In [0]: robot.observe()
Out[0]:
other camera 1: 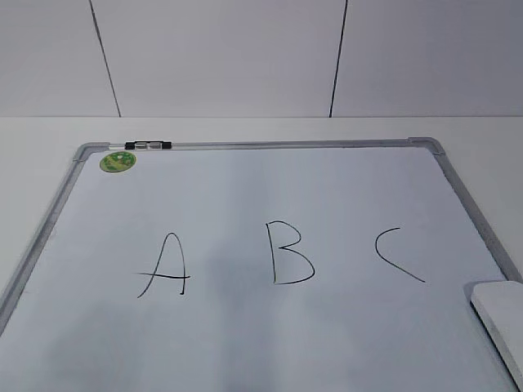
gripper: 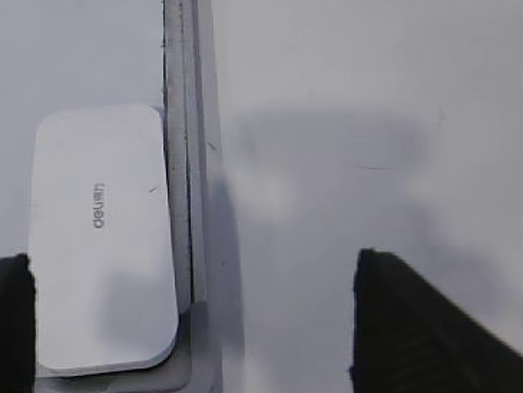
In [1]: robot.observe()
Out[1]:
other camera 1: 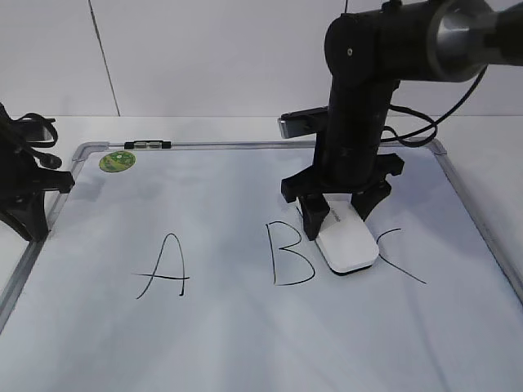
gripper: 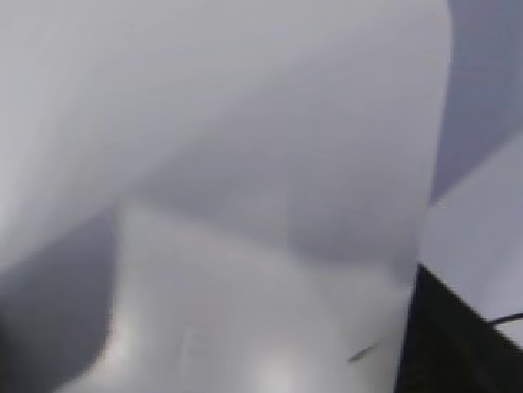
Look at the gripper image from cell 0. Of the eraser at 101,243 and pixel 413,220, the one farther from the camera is pixel 413,220.
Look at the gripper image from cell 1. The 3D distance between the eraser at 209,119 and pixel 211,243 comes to 18 millimetres.
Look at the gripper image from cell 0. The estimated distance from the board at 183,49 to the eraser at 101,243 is 148 millimetres.
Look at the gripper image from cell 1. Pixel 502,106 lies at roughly 141 millimetres from the camera.
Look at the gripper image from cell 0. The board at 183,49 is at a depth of 394 millimetres.
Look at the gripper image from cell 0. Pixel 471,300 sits 339 millimetres from the camera.
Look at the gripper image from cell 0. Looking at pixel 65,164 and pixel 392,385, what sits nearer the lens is pixel 392,385.
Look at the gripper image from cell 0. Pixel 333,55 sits 417 millimetres from the camera.
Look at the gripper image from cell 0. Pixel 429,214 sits 362 millimetres from the camera.
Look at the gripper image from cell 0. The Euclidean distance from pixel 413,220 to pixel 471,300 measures 46 millimetres.
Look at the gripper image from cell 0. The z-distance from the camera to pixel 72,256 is 287 millimetres.
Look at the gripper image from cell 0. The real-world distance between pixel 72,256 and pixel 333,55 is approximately 208 millimetres.
